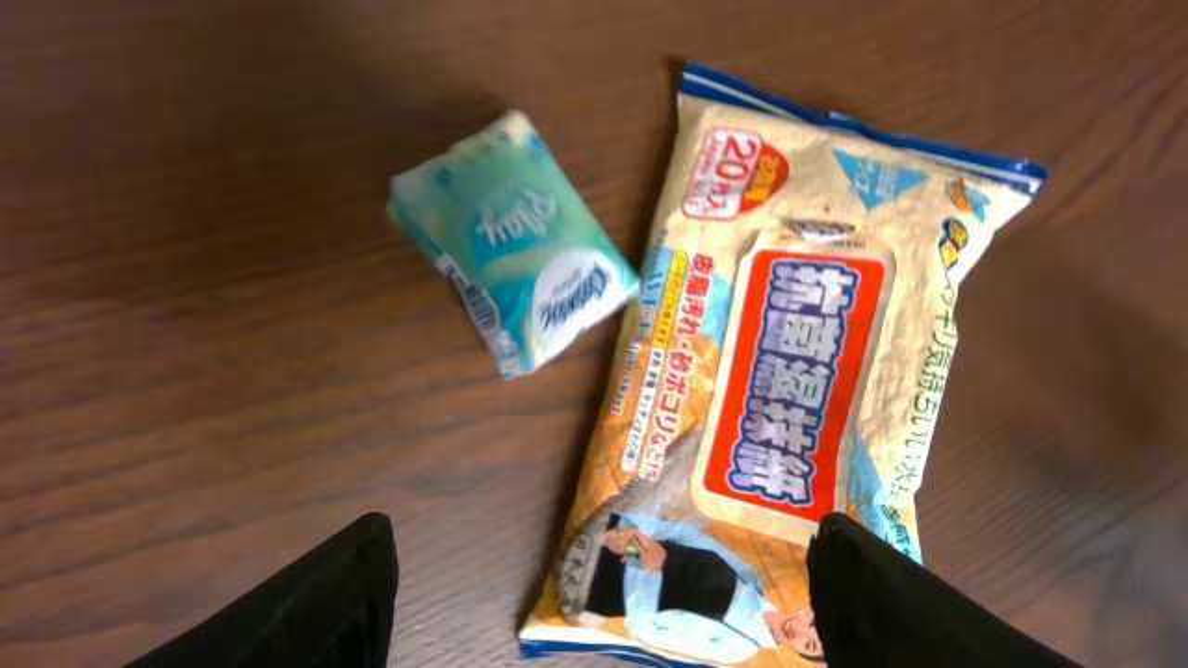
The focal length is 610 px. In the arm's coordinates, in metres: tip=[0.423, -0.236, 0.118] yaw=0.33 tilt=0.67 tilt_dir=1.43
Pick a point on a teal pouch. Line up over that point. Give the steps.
Teal pouch: pixel (489, 206)
Spot straight below the gripper: (471, 474)
Offset right in the image ≈ -0.004 m
Offset up in the image ≈ 0.084 m
Image right, in the arm's axes = (cos(yaw), sin(yaw)) = (cos(0.33), sin(0.33)) = (0.946, 0.324)
Image up, in the arm's axes = (-sin(yaw), cos(yaw)) = (-0.324, 0.946)
Move = offset right × image right + offset up × image up = -0.004 × (0.946, 0.324) + 0.084 × (-0.324, 0.946) = (-0.031, 0.078) m
Target = tip + move = (0.423, -0.236) + (-0.031, 0.078) = (0.392, -0.158) m
Distance to move = √((-0.031)² + 0.078²) = 0.084 m
Lined up before the move (within 0.02 m)? 0.084 ≥ 0.02, so no
